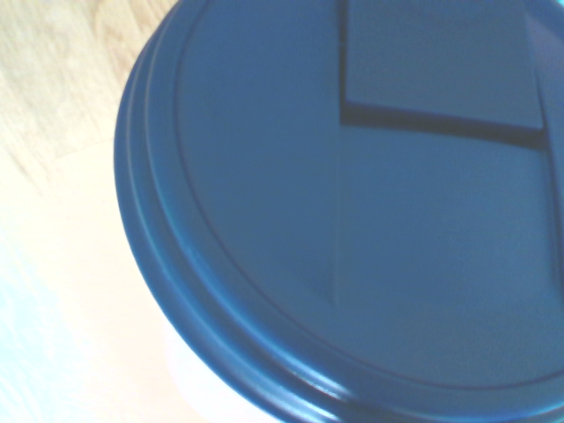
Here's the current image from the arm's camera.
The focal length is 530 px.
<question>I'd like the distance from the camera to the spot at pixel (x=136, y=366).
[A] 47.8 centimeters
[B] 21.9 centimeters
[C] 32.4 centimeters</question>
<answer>[A]</answer>
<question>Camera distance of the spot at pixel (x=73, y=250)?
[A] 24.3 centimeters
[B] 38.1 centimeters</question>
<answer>[B]</answer>
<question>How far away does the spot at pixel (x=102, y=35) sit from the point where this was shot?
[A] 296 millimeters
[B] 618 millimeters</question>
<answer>[A]</answer>
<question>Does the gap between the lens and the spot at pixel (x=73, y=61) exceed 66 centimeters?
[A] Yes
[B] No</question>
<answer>[B]</answer>
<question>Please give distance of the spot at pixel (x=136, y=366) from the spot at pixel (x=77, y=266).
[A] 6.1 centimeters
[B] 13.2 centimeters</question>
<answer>[B]</answer>
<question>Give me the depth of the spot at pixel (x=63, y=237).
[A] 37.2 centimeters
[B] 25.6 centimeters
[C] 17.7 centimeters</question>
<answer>[A]</answer>
